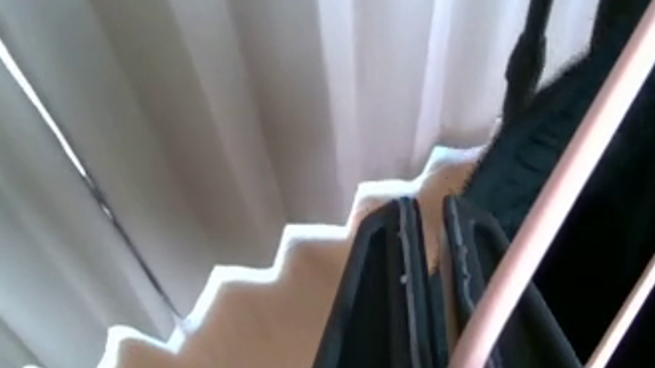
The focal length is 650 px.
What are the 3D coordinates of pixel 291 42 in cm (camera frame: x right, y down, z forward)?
(-5.5, -22.3, 106.8)

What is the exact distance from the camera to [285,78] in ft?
3.681

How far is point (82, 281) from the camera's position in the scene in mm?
1194

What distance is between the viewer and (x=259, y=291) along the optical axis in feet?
4.718

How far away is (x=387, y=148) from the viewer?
4.721 ft

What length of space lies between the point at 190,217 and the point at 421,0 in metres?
0.583

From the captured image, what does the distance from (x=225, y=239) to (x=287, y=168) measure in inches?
7.70

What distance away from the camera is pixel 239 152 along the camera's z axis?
117.0cm

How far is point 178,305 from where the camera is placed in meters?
1.333

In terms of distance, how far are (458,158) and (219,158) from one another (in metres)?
0.680

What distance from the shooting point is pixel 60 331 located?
121.6 centimetres

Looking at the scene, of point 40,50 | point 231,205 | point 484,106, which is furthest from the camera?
point 484,106

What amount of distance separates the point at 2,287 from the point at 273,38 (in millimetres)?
591

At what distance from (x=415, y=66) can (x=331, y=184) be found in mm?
293

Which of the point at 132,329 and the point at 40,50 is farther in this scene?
the point at 132,329

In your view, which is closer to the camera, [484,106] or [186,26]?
[186,26]

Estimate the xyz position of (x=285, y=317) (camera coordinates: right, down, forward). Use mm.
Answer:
(-90, 289, 1392)

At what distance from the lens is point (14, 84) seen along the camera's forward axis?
33.80 inches

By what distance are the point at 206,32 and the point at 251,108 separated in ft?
0.675

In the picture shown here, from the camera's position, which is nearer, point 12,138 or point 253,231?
point 12,138

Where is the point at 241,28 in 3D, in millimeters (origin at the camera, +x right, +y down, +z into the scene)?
(-128, -234, 1030)

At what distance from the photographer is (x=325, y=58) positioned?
1106 mm

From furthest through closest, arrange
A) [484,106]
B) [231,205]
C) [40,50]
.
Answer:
[484,106]
[231,205]
[40,50]
